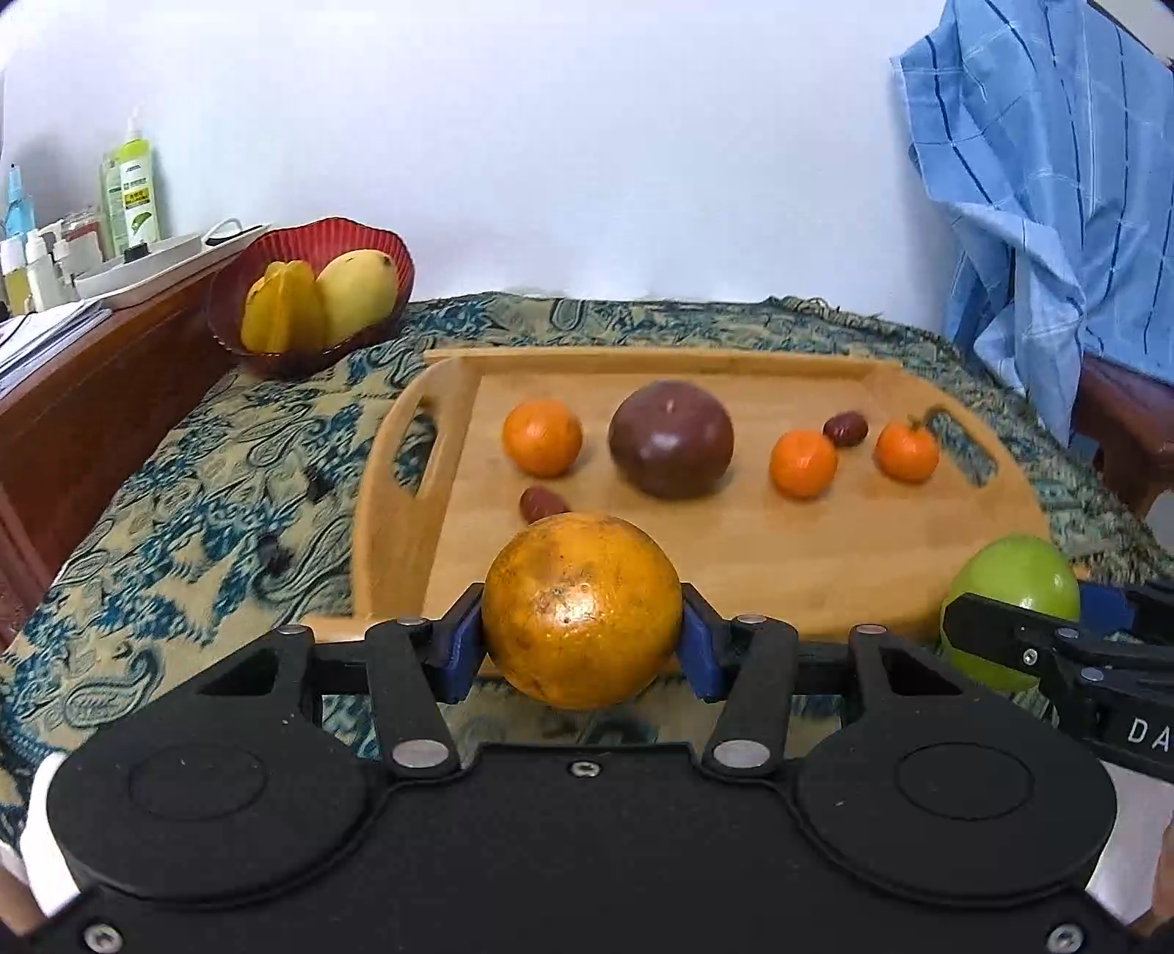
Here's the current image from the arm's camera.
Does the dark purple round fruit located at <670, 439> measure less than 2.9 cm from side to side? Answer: No
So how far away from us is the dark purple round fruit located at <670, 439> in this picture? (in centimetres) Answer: Estimated at 25.7 cm.
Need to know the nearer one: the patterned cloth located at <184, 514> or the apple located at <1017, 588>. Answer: Should be the apple.
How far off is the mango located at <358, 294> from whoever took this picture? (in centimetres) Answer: Roughly 43.4 cm from the viewpoint.
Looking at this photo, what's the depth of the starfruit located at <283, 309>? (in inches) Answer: Around 15.5 in.
